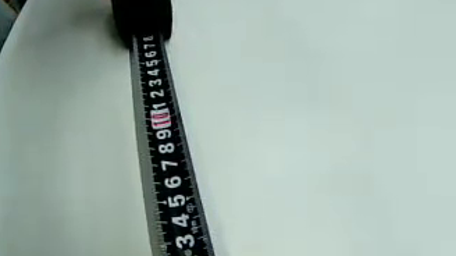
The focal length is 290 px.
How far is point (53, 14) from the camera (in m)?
0.27
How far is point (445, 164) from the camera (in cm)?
15.4
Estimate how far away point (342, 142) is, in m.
0.17
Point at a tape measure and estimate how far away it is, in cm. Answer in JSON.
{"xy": [182, 240], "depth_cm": 12.4}
